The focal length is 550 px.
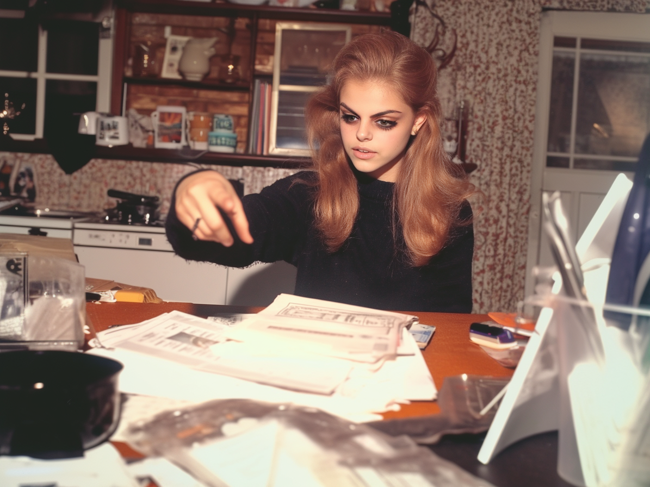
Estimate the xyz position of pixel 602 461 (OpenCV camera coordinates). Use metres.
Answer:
(0.22, 0.17, 0.44)

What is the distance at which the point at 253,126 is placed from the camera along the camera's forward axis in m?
3.24

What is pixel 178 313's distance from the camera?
35.3 inches

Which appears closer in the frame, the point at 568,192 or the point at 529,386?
the point at 529,386

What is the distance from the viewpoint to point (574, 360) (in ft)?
1.51

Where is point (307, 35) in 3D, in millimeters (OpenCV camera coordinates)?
(-107, -1234, 3272)

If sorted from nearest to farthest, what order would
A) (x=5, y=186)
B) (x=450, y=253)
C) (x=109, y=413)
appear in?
(x=109, y=413)
(x=450, y=253)
(x=5, y=186)

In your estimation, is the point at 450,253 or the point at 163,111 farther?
the point at 163,111

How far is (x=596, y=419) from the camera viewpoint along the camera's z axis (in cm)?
44

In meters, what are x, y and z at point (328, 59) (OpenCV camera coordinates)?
(0.02, -1.09, 3.27)

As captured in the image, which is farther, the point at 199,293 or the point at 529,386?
the point at 199,293

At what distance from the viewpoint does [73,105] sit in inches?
131

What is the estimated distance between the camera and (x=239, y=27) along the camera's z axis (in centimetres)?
330

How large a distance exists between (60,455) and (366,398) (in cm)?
30

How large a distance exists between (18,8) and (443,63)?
2541mm

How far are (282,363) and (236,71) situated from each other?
2807 millimetres

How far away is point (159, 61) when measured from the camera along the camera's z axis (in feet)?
10.8

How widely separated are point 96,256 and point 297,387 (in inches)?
94.4

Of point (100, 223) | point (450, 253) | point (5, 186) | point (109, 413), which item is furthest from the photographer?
point (5, 186)

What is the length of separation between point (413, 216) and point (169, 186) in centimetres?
218

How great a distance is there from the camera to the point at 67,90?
3.32m

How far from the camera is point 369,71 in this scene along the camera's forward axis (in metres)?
1.42

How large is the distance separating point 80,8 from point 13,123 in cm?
80
